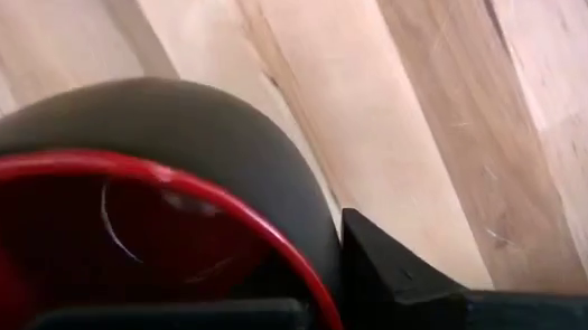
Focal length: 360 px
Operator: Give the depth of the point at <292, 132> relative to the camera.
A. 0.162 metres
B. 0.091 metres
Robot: A
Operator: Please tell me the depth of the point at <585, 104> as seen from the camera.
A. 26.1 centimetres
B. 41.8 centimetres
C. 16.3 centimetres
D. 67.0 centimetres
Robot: C
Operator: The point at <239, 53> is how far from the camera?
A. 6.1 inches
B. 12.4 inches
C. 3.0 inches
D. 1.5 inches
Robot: A
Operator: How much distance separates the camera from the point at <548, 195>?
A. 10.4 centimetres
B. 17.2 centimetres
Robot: B
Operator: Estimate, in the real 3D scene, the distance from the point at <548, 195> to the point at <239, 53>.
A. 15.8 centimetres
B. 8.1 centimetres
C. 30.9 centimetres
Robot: A
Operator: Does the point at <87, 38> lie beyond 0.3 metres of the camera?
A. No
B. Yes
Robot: A
